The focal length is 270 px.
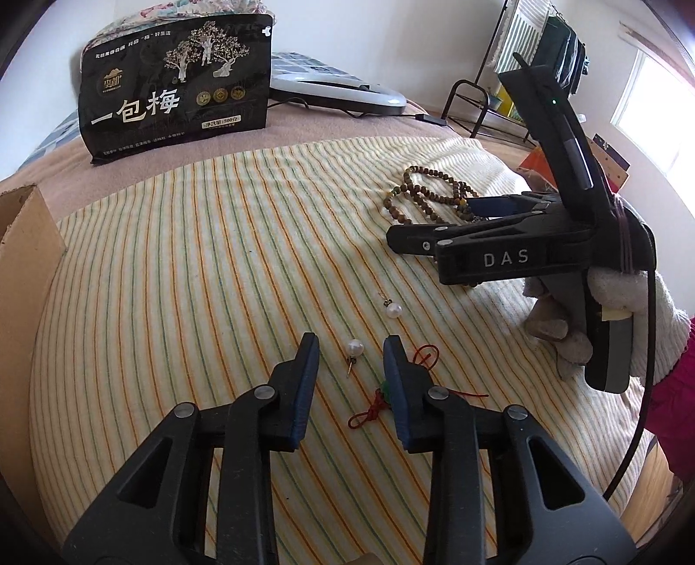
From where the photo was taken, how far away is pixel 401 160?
271 mm

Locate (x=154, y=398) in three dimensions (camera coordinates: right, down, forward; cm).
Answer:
(-8.9, 5.7, 8.9)

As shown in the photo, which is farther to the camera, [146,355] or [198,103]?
[198,103]

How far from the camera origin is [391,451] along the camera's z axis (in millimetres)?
100

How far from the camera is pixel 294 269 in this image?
0.152 metres

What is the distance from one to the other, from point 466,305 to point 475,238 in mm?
64

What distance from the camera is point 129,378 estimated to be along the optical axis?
0.295 ft

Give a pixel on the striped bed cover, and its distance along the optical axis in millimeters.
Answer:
(216, 269), 141 millimeters

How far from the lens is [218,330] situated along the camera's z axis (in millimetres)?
119

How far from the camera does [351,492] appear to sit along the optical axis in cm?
8.6

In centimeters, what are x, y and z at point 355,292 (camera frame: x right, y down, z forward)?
(0.4, 1.0, 15.1)

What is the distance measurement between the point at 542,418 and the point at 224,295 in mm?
207

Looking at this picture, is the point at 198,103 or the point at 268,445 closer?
the point at 268,445

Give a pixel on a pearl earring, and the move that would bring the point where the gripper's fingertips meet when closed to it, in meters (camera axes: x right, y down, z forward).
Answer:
(353, 350), offset (0.003, 0.002, -0.005)

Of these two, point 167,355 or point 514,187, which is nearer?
point 167,355

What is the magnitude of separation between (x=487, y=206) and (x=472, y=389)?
0.157m

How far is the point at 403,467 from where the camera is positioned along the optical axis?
0.096 metres

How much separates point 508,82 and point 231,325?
0.597 feet

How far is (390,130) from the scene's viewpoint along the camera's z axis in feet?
1.108
